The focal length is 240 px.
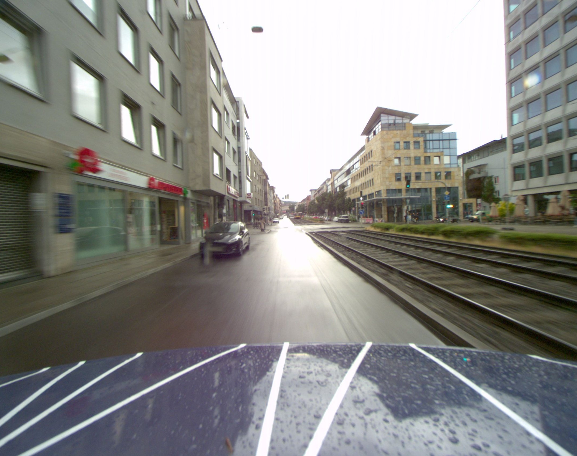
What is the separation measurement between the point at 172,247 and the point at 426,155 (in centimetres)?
5372

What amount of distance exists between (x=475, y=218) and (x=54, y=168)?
183 ft

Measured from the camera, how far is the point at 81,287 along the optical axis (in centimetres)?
575

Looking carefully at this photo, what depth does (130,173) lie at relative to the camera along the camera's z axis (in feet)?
31.2

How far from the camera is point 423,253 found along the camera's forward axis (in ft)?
34.2

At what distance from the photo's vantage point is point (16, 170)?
18.0 ft

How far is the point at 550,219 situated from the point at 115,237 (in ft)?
114

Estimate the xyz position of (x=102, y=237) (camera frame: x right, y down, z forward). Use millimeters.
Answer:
(-6403, 325, 8433)

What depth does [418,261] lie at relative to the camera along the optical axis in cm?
886

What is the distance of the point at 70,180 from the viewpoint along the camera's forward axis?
22.7 feet

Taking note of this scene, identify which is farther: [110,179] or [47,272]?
[110,179]

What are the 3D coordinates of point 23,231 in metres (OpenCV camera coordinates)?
(-6.71, 0.09, 6.18)

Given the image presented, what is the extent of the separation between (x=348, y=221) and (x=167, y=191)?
5349 cm

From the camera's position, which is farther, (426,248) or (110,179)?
(426,248)

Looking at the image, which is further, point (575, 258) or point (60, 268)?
point (575, 258)

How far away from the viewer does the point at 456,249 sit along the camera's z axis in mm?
10826

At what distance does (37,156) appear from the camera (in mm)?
6004

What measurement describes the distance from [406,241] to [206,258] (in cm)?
1187

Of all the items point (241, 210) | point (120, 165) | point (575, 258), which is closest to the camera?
point (575, 258)

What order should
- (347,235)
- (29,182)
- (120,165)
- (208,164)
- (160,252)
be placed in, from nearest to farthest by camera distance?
1. (29,182)
2. (120,165)
3. (160,252)
4. (208,164)
5. (347,235)

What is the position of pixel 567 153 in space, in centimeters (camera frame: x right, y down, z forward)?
(2685, -721, 2340)

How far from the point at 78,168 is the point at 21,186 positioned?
4.09 feet

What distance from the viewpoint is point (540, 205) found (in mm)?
32459
